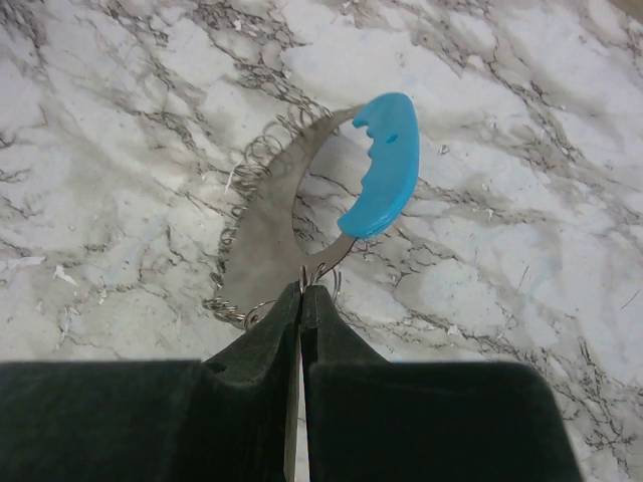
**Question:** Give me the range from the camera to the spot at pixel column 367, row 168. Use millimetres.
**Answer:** ~293mm

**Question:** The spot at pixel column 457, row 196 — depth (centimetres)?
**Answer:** ~29.4cm

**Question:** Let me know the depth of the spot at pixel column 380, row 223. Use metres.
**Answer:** ~0.173m

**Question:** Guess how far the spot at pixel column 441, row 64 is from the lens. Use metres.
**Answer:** ~0.308m

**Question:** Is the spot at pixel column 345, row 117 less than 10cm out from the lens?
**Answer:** no

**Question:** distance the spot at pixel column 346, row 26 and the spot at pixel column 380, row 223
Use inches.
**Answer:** ~8.3in

